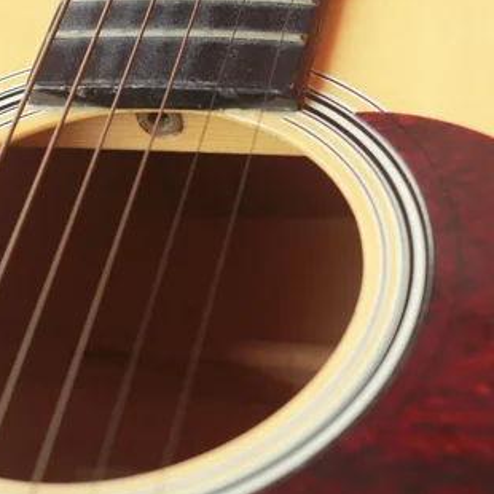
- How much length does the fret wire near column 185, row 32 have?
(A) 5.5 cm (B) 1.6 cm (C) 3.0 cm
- A
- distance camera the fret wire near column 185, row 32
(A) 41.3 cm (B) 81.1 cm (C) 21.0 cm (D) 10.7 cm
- A
